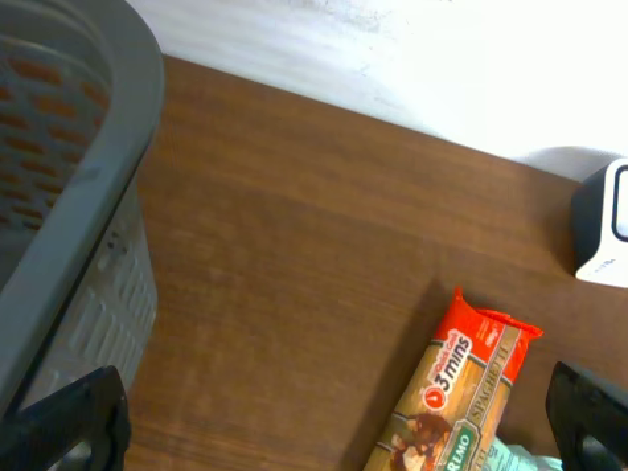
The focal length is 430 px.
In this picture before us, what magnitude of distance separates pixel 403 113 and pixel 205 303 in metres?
0.332

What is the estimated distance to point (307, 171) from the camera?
0.503m

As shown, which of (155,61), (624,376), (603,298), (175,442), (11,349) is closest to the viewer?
(11,349)

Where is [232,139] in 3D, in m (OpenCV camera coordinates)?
(-0.095, -0.112, 0.509)

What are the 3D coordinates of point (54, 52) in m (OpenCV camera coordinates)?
(-0.126, -0.090, 0.216)

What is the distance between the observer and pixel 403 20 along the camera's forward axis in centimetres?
43.2

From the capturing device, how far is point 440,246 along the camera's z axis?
48.1cm

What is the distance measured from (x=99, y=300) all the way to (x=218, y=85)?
379 millimetres

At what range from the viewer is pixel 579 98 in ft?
1.468

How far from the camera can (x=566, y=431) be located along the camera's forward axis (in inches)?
3.27

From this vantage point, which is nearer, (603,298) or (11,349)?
(11,349)

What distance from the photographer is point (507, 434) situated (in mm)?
399

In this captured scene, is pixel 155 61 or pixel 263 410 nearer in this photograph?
pixel 155 61

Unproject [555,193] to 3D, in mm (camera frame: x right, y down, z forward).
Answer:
(314, -54, 536)

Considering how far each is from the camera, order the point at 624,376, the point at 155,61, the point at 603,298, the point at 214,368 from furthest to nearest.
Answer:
the point at 603,298 → the point at 624,376 → the point at 214,368 → the point at 155,61

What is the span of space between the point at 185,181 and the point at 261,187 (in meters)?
0.081

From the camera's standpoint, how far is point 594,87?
43.2 cm

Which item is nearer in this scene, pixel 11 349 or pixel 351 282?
pixel 11 349

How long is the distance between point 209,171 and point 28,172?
7.41 inches

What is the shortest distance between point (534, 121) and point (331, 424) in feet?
1.329

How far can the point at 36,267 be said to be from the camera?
0.138m

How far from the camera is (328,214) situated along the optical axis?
0.481 m

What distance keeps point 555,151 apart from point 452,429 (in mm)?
366
